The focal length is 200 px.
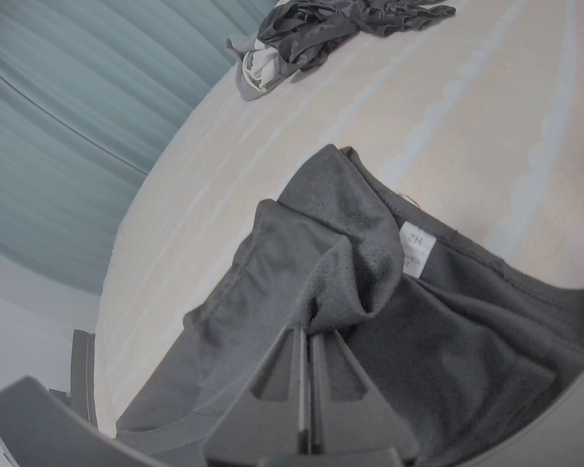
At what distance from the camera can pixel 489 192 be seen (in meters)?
0.078

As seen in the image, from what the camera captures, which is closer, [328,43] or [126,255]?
[328,43]

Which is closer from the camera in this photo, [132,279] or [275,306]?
[275,306]

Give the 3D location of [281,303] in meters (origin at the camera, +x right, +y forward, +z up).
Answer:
(-0.007, 0.132, -0.046)

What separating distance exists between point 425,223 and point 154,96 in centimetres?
161.9

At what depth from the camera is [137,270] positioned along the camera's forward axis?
0.417 metres

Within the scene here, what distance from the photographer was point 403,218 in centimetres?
10.3

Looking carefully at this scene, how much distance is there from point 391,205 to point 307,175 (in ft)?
0.208

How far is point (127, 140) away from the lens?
111.2 cm

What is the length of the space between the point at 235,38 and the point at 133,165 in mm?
1445

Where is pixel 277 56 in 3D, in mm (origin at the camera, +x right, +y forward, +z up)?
(-26, 253, 279)

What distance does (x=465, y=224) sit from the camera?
0.084 meters

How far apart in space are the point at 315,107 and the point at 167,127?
1465mm

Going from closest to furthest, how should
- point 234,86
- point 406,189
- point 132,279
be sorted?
point 406,189
point 132,279
point 234,86

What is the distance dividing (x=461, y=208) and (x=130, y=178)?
6.013ft

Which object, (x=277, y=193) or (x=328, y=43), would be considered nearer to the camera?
(x=277, y=193)

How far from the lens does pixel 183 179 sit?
0.403 m

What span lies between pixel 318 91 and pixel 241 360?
0.289 metres

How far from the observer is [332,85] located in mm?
199

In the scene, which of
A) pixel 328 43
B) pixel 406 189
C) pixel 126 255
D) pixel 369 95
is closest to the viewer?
pixel 406 189

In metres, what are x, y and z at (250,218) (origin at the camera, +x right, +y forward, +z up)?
(-0.041, 0.196, 0.015)

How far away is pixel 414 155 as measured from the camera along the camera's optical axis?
114 mm

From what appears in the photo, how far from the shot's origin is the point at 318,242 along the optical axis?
0.402 ft
